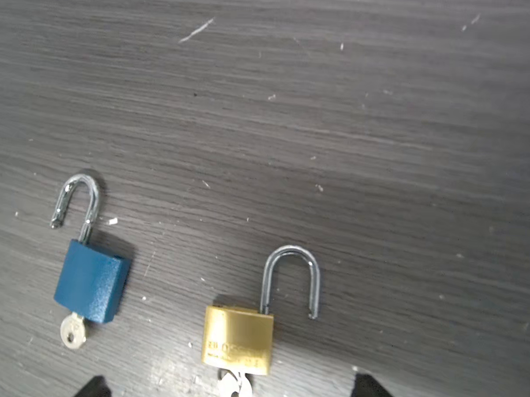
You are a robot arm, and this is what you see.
Which way should the wrist shift in the image, left or right, to go from hovering above the small silver key at (73, 331) to hovering above the brass padlock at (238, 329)?
right
Suppose the brass padlock gets carried past the small silver key at (73, 331) to its far side. Would it go right or left across the image?
left
Suppose a hand presses on the camera-view right side of the blue lock and shoves it sideways; will the blue lock go toward the gripper or away from the gripper?
away from the gripper
A card covers exactly one half of the image, left or right. Which half must it be if the blue lock is hidden?
left
